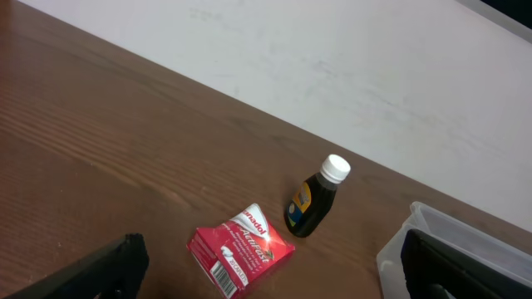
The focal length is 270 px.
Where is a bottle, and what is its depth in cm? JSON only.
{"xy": [309, 206], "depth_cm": 32.4}
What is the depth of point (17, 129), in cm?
30.0
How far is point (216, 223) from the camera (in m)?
0.31
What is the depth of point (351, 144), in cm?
63.6
